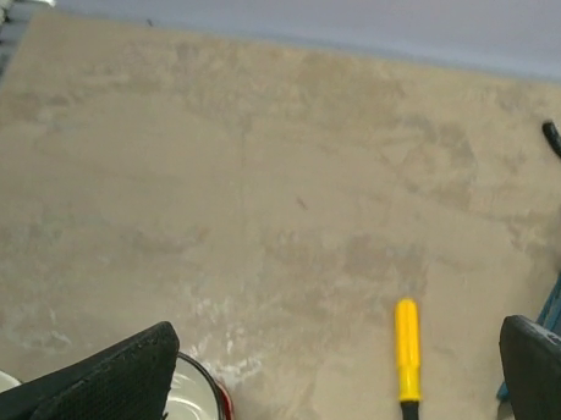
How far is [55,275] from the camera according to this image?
1.434ft

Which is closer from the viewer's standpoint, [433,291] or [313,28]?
[433,291]

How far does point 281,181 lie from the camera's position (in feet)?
1.586

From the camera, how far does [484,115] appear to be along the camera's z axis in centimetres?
52.9

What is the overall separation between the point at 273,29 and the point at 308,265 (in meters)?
0.283

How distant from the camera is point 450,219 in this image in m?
0.467

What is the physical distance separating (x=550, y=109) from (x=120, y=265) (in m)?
0.454

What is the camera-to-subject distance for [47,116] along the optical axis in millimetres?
514

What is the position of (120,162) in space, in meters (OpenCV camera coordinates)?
(-0.136, -0.040, 0.490)

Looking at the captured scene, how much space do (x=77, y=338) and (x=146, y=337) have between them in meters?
0.309

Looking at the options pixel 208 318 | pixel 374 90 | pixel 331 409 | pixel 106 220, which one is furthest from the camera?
pixel 374 90

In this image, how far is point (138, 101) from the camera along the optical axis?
52.4 cm

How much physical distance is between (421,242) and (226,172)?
7.27 inches

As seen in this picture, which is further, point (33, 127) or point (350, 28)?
point (350, 28)

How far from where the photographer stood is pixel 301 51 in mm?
564

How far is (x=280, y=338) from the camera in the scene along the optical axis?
0.412 m

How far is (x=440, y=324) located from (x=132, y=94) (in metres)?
0.354

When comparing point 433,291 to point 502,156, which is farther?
point 502,156

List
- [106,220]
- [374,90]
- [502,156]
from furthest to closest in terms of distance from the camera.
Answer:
1. [374,90]
2. [502,156]
3. [106,220]

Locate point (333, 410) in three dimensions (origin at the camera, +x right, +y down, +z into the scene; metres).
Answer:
(0.039, 0.150, 0.384)

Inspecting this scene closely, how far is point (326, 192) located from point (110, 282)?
19.3 cm

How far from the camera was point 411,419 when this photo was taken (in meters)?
0.368

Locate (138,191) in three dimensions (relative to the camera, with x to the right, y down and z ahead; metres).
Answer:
(-0.118, -0.015, 0.476)
